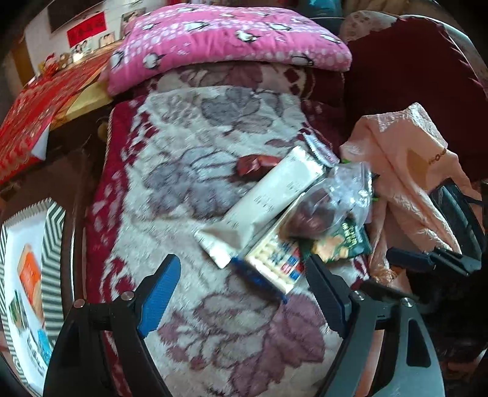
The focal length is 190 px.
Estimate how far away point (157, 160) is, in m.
0.242
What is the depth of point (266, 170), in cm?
21.5
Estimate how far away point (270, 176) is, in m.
0.201
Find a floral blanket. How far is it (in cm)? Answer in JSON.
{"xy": [222, 339], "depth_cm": 14.9}
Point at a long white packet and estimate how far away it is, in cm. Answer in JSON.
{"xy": [224, 239], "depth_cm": 19.2}
